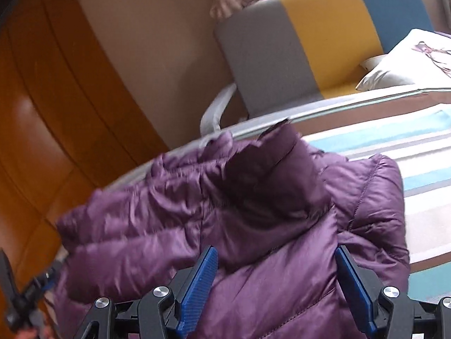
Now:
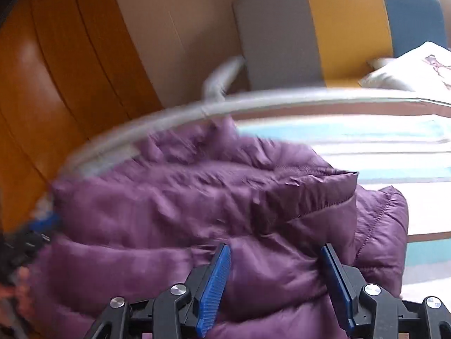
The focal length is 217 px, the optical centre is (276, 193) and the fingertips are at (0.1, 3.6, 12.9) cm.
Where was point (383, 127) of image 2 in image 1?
[390, 130]
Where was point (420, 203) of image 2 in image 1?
[448, 212]
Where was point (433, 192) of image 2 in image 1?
out of view
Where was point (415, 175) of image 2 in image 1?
[435, 180]
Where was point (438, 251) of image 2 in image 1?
out of view
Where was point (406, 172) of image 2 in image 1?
[424, 179]
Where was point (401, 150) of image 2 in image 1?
[414, 152]
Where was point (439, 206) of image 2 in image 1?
out of view
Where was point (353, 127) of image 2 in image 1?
[357, 136]
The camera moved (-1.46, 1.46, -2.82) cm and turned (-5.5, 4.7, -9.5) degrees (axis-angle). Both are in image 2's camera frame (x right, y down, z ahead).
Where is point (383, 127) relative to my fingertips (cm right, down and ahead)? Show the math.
Match in image 1: (390, 130)
Lens distortion: too large to triangulate
Estimated depth ~ 27.5 cm
Right of the camera ~ 15.5 cm
Down from the camera ~ -9.5 cm
Offset = (right, down, depth) - fingertips = (15.5, -9.5, 27.5) - (0.1, 3.6, 12.9) = (15.4, -13.1, 14.6) cm
Between the fingers? no
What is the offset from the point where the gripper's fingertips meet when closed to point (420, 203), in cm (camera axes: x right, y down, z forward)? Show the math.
Match in image 1: (448, 212)
Lens distortion: too large to triangulate
Estimated depth ~ 18.8 cm
Right of the camera ~ 14.9 cm
Down from the camera ~ 1.0 cm
Offset = (right, down, depth) - fingertips = (14.9, 1.0, 18.8) - (0.1, 3.6, 12.9) = (14.8, -2.6, 5.9) cm
Between the fingers? no
